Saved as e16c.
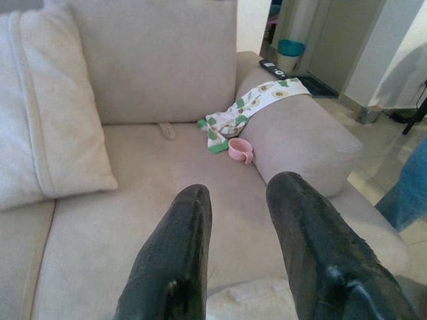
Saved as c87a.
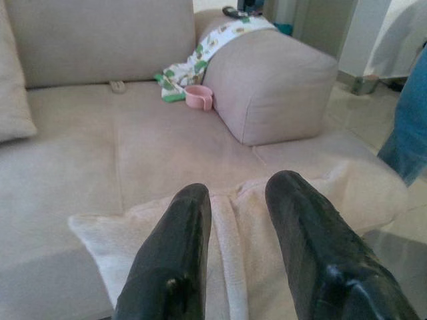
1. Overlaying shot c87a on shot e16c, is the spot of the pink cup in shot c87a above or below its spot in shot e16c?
above
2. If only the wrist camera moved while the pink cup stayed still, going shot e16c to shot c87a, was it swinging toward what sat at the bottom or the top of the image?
the bottom
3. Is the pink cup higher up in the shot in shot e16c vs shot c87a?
no
